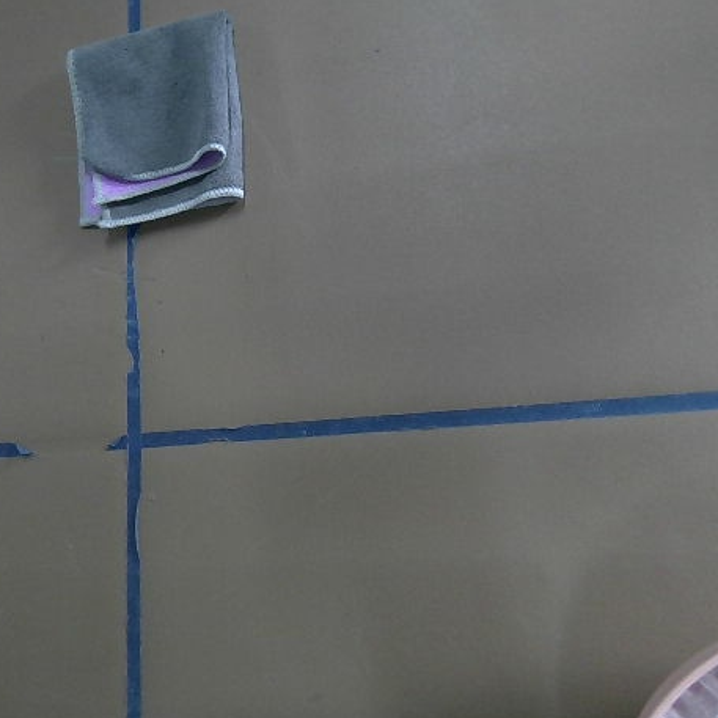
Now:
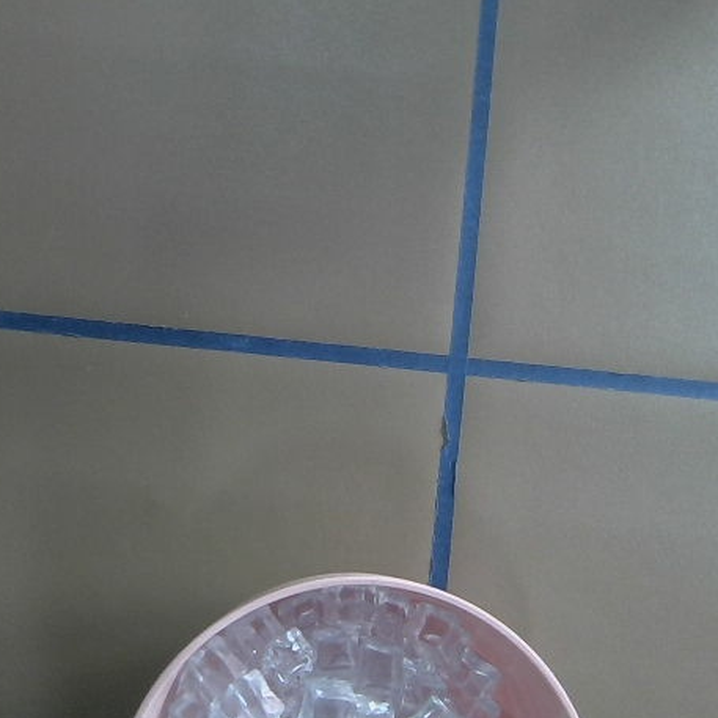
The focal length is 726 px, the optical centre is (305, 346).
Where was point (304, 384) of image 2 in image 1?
[668, 437]
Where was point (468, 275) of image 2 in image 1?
out of view
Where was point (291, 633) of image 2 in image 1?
out of view
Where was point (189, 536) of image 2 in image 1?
[585, 605]
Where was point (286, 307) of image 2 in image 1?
[631, 365]
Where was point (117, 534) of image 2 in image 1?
[512, 611]
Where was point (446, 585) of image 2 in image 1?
out of view
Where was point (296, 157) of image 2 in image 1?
[606, 224]
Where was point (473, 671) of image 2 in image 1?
out of view
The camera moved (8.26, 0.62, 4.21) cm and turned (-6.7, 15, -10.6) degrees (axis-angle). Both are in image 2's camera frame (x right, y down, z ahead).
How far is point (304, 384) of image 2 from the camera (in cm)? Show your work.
Match in image 1: (668, 437)
Lens distortion: small
Without the rotation = (668, 437) rotated by (6.7, -15, 10.6) degrees = (439, 390)
Shift in x = 439 - 304 = 135 px
Pixels from centre = 439 - 305 = 134 px
Depth = (focal length · move right - pixels from centre · move ahead) / shift = (726 · 8.26 - 134 · 4.21) / 135 = (5996.76 - 564.14) / 135 = 5432.62 / 135 = 40.2 cm
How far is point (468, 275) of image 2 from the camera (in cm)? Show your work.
Match in image 1: out of view, so can't triangulate
Estimated depth ≈ 40.9 cm
